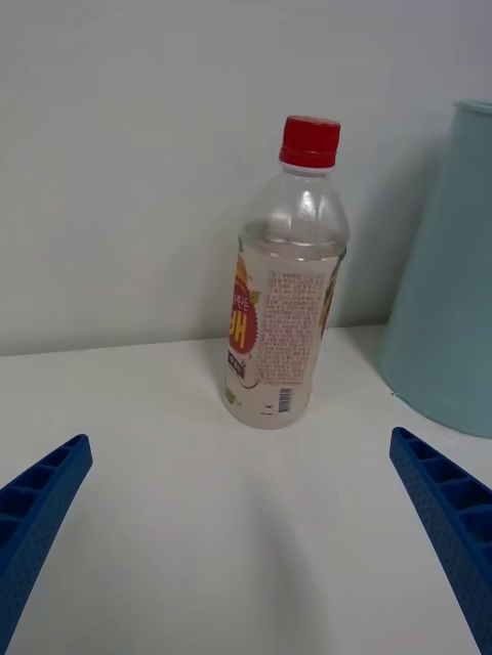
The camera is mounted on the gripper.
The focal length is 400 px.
the bottle span: 20.6 centimeters
the bottle real width: 6.3 centimeters
